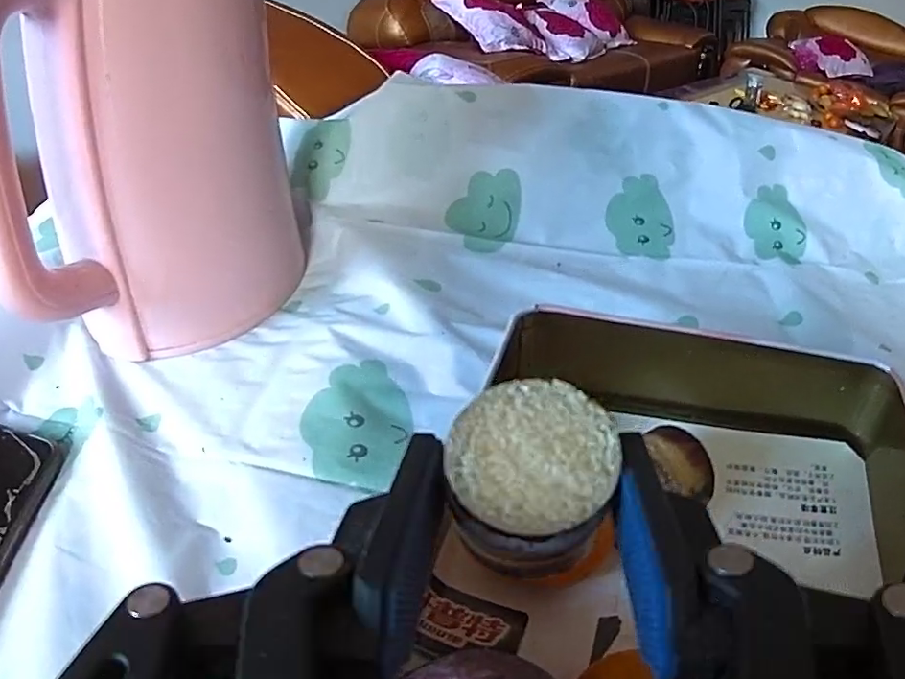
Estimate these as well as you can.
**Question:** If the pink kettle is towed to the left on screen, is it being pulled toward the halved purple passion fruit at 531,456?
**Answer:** No

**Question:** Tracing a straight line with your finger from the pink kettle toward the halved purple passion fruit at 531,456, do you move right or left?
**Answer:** Right

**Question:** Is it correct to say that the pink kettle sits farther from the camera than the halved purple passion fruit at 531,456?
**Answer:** Yes

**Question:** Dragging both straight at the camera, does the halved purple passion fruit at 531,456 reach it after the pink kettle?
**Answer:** No

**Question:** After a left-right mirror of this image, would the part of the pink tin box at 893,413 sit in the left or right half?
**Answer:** Left

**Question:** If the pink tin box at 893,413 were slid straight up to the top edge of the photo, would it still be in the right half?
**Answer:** Yes

